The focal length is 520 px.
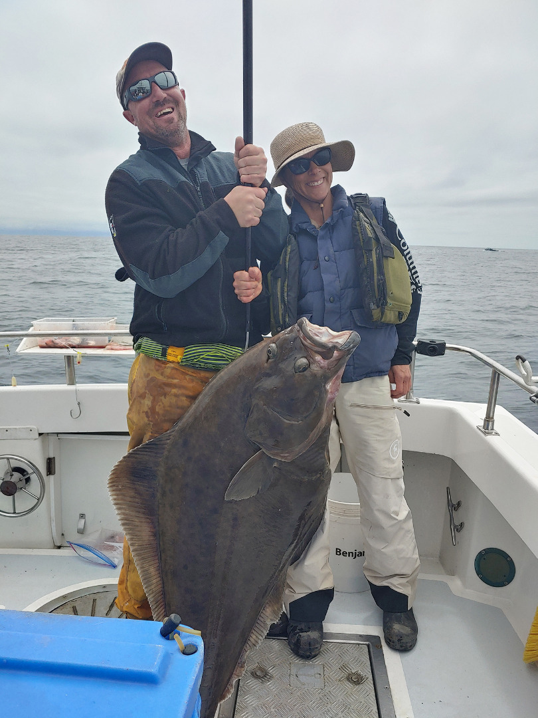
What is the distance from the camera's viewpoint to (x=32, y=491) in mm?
3596

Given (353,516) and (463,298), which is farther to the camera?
(463,298)

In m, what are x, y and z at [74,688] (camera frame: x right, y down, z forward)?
(-0.30, 0.51, 0.81)

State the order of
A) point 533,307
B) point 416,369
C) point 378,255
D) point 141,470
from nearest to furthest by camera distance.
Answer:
1. point 141,470
2. point 378,255
3. point 416,369
4. point 533,307

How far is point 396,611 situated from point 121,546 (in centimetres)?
185

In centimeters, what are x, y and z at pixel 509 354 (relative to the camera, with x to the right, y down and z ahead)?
(734, -15, 1583)

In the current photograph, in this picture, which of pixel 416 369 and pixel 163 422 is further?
pixel 416 369

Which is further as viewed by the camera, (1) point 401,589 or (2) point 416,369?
(2) point 416,369

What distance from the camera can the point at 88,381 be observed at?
473 inches

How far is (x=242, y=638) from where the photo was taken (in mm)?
1777

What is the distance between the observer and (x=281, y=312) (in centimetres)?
254

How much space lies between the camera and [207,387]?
1668 millimetres

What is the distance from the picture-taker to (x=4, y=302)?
23016 mm

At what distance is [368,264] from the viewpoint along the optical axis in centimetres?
257

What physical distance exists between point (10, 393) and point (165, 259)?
2176mm

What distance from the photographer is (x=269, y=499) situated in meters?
1.68

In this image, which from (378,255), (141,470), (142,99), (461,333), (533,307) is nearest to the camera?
(141,470)

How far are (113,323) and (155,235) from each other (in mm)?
3169

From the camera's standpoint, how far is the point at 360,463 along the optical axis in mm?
2697

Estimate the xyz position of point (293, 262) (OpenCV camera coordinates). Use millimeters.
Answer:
(124, -479, 2582)

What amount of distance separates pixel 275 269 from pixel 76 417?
6.14 ft

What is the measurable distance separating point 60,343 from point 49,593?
1918 millimetres

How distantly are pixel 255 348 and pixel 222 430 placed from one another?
28 centimetres
